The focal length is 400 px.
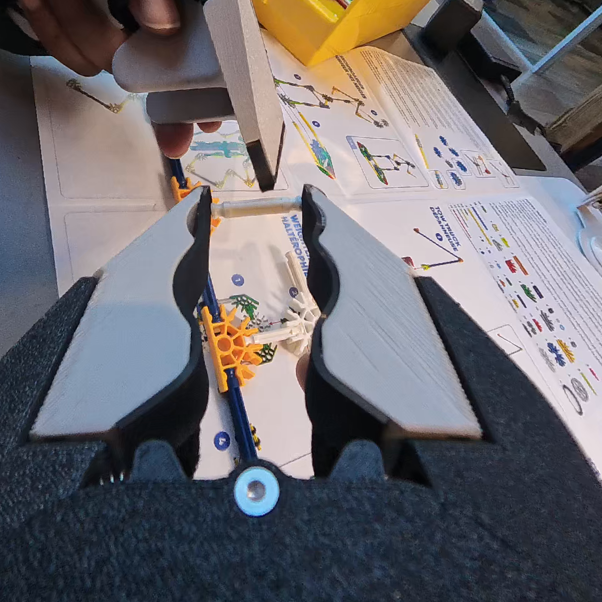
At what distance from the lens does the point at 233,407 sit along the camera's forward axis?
0.175 m

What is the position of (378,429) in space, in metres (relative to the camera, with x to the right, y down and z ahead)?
(0.012, 0.019, 0.071)

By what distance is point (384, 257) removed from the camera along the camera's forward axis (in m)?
0.102

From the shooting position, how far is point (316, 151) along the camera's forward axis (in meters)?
0.282

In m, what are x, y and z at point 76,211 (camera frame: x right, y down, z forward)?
(-0.105, -0.043, 0.173)

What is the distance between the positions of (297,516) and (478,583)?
2.0cm

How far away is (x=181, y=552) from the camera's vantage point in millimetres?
51

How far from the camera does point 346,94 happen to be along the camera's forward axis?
1.108ft

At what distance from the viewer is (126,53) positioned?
0.132 metres

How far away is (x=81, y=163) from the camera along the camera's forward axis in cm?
18.2

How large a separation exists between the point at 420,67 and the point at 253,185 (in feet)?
1.101

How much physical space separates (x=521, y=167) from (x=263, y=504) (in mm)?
505

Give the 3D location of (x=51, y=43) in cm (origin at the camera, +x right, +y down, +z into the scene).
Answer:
(-11.4, -11.8, 15.4)

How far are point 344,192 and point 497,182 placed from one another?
0.204 metres

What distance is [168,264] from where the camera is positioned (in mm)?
93

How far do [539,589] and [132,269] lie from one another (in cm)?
8.5

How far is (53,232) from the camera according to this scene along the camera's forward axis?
0.164m
